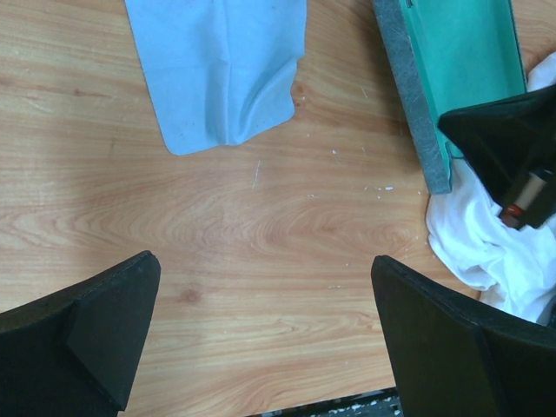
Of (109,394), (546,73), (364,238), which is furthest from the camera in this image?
(546,73)

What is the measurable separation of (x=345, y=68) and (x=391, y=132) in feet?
0.237

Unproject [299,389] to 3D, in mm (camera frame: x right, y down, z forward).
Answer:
(19, 168, 346)

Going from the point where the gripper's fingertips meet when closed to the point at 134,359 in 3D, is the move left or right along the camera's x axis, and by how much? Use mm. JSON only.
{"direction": "left", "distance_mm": 41}

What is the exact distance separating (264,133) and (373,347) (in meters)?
0.244

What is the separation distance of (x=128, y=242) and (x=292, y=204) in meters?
0.128

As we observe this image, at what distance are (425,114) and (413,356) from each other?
215 millimetres

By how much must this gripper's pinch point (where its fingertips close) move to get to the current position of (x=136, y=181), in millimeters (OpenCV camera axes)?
(-88, -38, 98)

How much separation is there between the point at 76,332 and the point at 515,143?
241 millimetres

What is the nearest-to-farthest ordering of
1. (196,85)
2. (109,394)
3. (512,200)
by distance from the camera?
(109,394)
(512,200)
(196,85)

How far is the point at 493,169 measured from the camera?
0.250 m

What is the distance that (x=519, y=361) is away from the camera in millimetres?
63

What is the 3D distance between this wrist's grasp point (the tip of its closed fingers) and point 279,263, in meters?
0.163

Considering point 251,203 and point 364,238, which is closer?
point 251,203

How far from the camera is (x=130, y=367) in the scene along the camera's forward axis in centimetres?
11.8

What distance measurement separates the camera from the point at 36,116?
215 millimetres

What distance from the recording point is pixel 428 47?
1.030ft

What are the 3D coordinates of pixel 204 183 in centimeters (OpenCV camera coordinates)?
(-5.3, -1.8, 26.8)

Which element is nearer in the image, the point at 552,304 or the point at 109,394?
the point at 109,394

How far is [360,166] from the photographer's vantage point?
328 millimetres

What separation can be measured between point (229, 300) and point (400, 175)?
0.190m

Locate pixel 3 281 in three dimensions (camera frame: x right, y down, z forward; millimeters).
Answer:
(-170, 46, 224)

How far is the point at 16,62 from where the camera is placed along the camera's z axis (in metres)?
0.205

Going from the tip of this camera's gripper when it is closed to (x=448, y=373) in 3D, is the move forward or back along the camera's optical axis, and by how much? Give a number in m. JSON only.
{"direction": "back", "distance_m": 0.062}

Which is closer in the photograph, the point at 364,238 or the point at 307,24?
the point at 307,24

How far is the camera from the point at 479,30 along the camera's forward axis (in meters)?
0.308

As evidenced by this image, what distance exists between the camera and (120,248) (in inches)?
9.88
